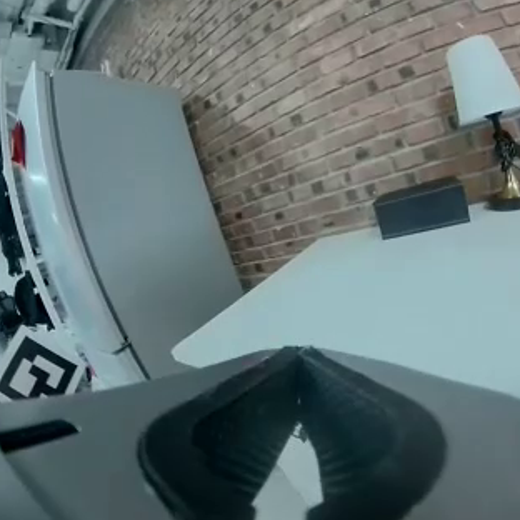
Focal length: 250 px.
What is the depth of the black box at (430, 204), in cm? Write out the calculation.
True span ≈ 19.7 cm
Opposite edges: (377, 216), (465, 198)
Span in the image = sqrt((465 - 377)^2 + (216 - 198)^2) = 90 px
Distance = focal length * true span / span in the image = 250 * 19.7 / 90 = 54.7 cm
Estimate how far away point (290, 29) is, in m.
0.702
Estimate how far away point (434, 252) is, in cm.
41.4
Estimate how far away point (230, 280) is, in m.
0.959
